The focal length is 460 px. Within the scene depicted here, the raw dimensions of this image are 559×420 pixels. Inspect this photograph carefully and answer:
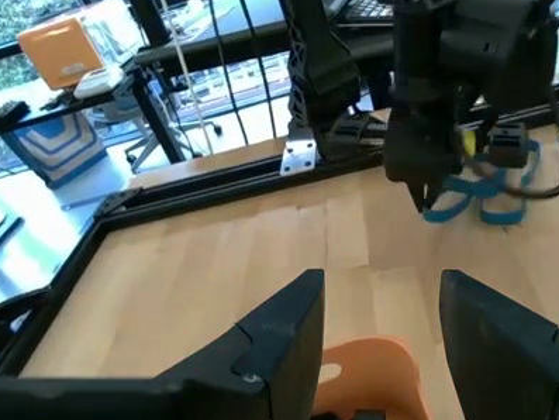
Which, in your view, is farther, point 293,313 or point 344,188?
point 344,188

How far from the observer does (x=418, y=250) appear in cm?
45.2

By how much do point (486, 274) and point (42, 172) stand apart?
3511 mm

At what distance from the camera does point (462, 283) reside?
9.0cm

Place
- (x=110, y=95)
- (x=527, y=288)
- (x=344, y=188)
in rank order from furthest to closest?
(x=110, y=95), (x=344, y=188), (x=527, y=288)

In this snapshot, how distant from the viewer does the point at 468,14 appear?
11.35 inches

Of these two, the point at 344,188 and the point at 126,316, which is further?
the point at 344,188

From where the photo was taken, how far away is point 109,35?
2070 millimetres

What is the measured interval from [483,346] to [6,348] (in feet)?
1.890

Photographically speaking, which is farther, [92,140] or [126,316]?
[92,140]

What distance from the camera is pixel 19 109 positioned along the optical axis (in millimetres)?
2021

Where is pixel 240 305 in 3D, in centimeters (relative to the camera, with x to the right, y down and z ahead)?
(-3.9, 9.9, 48.3)

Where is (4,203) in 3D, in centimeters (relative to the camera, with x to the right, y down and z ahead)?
(-188.7, -4.4, 345.8)

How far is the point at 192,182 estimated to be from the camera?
28.07 inches

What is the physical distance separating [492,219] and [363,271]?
142 mm

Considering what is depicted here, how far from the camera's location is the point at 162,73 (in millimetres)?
1050

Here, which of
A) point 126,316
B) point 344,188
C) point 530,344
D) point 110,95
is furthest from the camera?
point 110,95

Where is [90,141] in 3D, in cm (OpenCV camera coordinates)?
(-131.6, -48.5, 344.4)

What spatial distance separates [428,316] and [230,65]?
699mm

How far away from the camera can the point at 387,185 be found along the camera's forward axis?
0.564m

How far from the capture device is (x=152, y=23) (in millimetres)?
1014

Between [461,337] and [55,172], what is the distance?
3.698m

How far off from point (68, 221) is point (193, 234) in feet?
8.376
